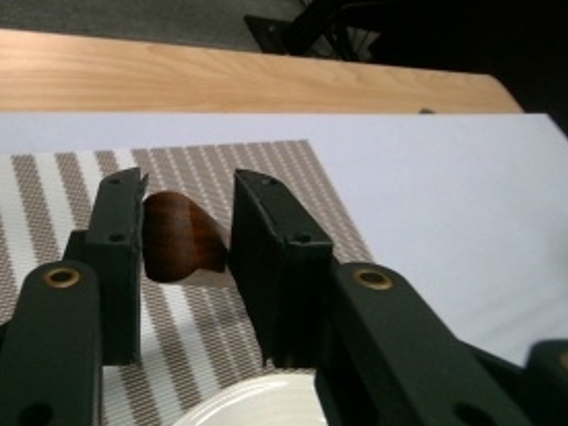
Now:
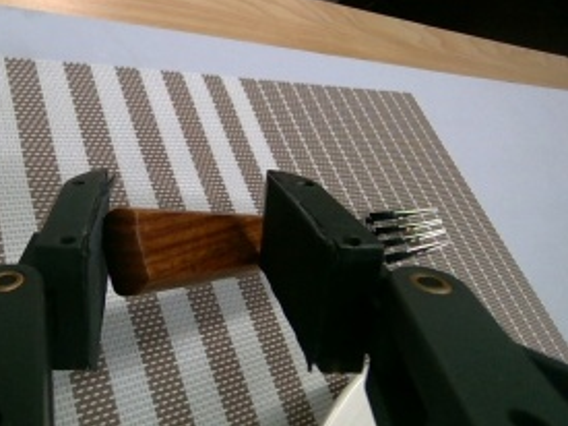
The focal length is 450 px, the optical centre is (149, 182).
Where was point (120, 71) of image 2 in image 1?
[16, 159]
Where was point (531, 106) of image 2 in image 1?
[434, 135]
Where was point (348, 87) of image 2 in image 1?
[241, 143]
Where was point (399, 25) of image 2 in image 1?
[314, 66]
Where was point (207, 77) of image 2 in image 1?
[99, 153]
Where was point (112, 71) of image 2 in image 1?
[8, 160]
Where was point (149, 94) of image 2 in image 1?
[43, 177]
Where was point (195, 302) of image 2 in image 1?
hidden
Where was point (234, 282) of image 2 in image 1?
hidden
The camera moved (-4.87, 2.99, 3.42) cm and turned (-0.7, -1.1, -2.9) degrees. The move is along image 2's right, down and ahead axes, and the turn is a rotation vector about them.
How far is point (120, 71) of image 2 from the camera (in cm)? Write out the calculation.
In image 1: (16, 159)
Lens distortion: small
Without the rotation = (16, 159) rotated by (0.7, 1.1, 2.9) degrees = (27, 147)
Shift in x = 27 - 120 = -93 px
Pixels from centre = 27 - 149 = -122 px
Depth = (focal length * move right - pixels from centre * move ahead) / shift = (450 * (-4.87) - (-122) * 3.42) / (-93) = (-2191.5 - (-417.24)) / (-93) = -1774.26 / (-93) = 19.1 cm
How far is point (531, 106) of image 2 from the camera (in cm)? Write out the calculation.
In image 1: (434, 135)
Lens distortion: small
Without the rotation = (434, 135) rotated by (0.7, 1.1, 2.9) degrees = (449, 144)
Shift in x = 449 - 531 = -82 px
Pixels from centre = 449 - 149 = 300 px
Depth = (focal length * move right - pixels from centre * move ahead) / shift = (450 * (-4.87) - 300 * 3.42) / (-82) = (-2191.5 - 1026) / (-82) = -3217.5 / (-82) = 39.2 cm
